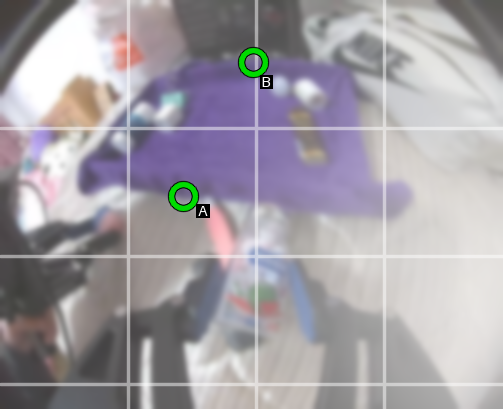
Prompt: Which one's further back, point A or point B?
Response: point B

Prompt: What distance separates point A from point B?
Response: 21.4 centimeters

